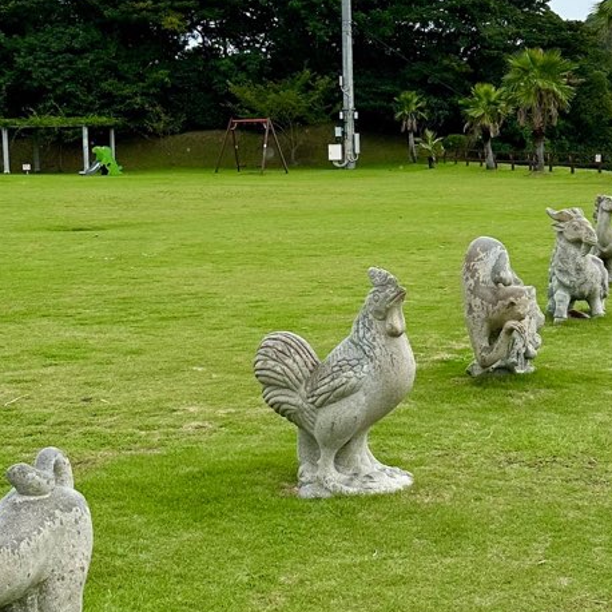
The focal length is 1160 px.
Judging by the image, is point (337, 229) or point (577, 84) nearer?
point (337, 229)

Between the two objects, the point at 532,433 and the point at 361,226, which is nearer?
the point at 532,433

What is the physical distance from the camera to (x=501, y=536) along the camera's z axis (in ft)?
20.6

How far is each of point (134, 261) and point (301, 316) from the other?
19.1 feet

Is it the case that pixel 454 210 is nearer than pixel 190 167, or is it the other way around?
pixel 454 210

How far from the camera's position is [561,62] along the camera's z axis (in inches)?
1788

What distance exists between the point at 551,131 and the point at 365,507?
50.9m

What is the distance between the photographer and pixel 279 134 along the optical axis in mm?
56365

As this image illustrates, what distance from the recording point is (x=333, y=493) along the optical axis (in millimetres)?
6814

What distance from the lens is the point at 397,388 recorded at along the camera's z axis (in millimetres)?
6789

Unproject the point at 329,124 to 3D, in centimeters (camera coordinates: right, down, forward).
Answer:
(116, -900, 5790)

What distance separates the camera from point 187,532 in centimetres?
637

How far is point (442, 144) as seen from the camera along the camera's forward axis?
54.7m

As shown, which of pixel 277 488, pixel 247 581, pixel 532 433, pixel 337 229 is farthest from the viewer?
pixel 337 229

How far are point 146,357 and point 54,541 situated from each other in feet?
23.4

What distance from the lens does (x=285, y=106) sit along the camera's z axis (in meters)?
53.0

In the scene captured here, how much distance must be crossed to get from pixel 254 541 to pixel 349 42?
4292cm

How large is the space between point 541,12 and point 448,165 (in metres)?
10.5

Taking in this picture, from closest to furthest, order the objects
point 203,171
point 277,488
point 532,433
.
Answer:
1. point 277,488
2. point 532,433
3. point 203,171

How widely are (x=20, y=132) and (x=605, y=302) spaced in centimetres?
4498

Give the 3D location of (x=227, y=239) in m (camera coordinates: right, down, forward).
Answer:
(-1.45, -1.22, 21.43)

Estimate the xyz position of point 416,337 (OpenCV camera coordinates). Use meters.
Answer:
(1.15, 0.33, 12.12)

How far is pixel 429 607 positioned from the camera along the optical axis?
5.37 meters
